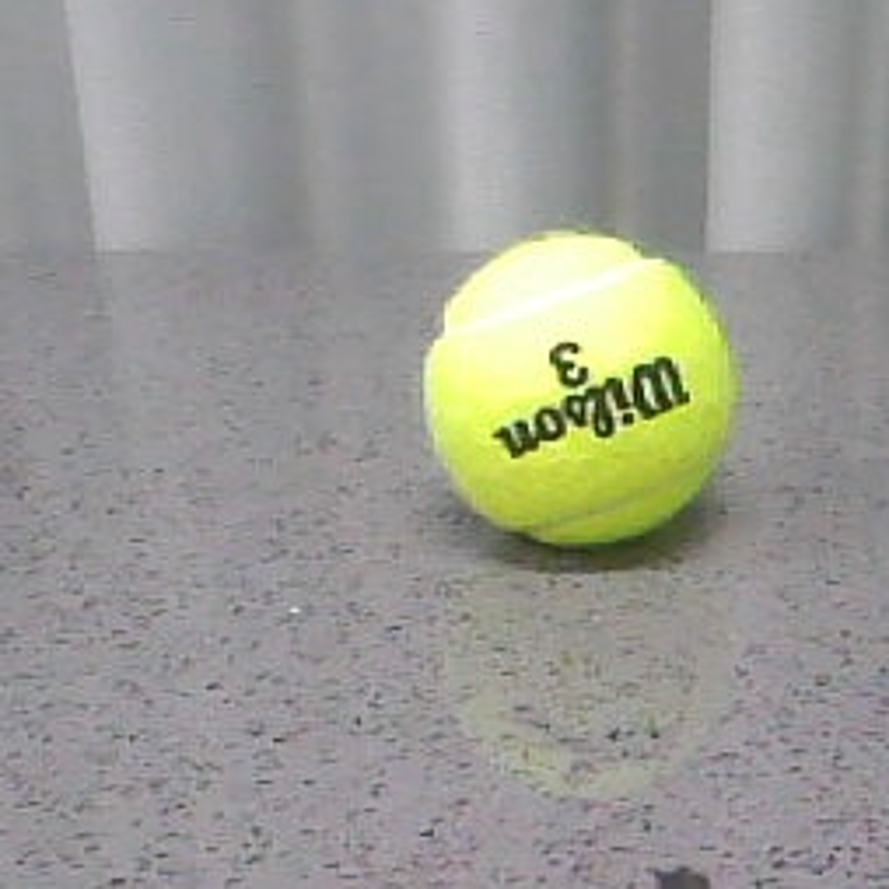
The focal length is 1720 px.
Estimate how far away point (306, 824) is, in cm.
28.2
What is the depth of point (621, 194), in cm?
64.3
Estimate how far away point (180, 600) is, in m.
0.362
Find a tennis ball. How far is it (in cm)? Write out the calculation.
Pixel: (579, 362)
Edges: (523, 535), (633, 251)
Size in the image = sqrt((633 - 523)^2 + (535 - 251)^2) = 305 px
Physical size ≈ 6.4 cm
Distance = focal length * physical size / size in the image = 1720 * 6.4 / 305 = 36.1 cm
